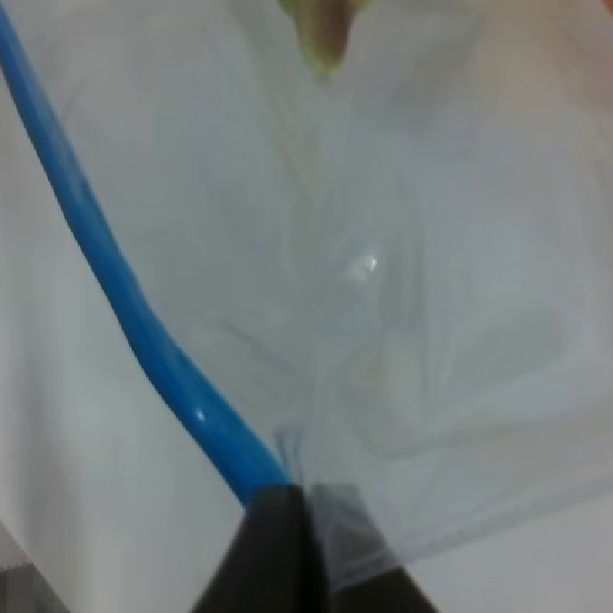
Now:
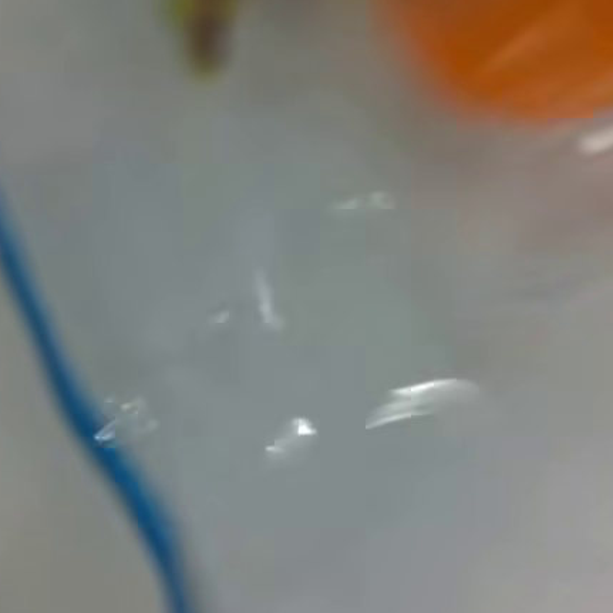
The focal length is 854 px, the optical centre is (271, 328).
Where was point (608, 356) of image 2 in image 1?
out of view
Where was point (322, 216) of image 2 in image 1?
[612, 262]
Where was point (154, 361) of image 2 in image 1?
[423, 429]
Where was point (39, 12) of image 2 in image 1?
[296, 80]
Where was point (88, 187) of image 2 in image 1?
[348, 248]
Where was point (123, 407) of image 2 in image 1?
[392, 477]
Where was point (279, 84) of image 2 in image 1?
[552, 118]
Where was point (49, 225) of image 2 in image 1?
[311, 289]
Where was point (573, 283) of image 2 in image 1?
out of view
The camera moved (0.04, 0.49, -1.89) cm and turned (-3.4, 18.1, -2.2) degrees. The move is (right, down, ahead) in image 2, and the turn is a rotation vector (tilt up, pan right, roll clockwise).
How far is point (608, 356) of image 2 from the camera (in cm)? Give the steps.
Same point in image 1: out of view, so can't triangulate
Depth: about 22.2 cm
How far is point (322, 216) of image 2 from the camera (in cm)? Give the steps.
Same point in image 1: (612, 262)
Lens distortion: small
Without the rotation = (612, 262) rotated by (3.4, -18.1, 2.2) degrees = (330, 224)
Parallax in x = 330 - 322 = 8 px, too small to triangulate
Depth: about 26.5 cm
